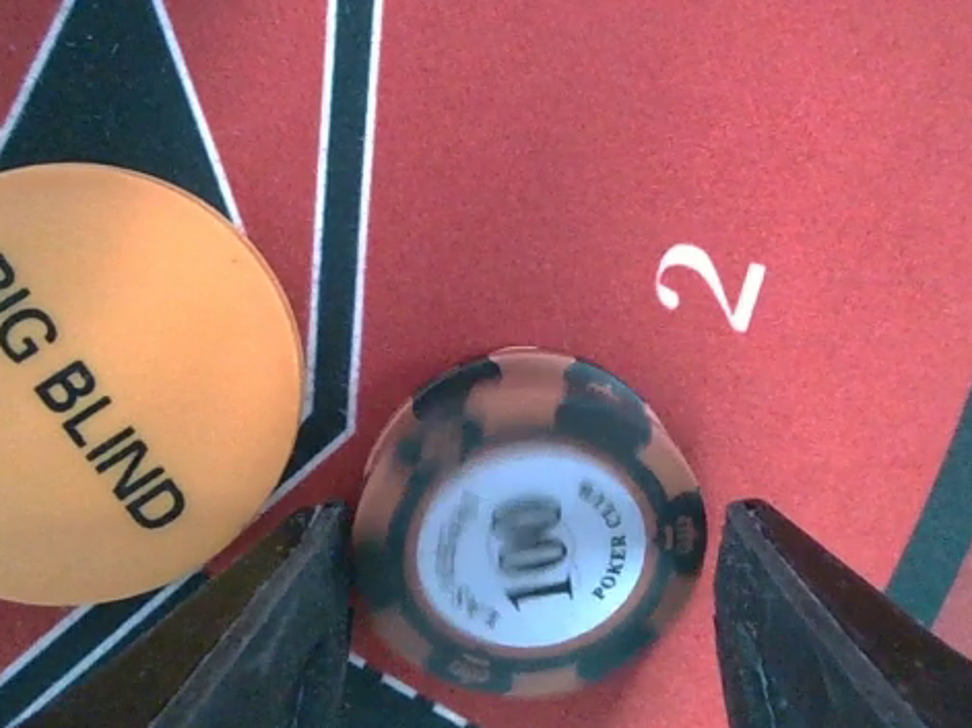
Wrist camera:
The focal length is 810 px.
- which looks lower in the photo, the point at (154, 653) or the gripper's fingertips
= the point at (154, 653)
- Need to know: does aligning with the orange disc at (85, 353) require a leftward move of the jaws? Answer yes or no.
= yes
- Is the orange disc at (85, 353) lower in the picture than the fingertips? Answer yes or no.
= no
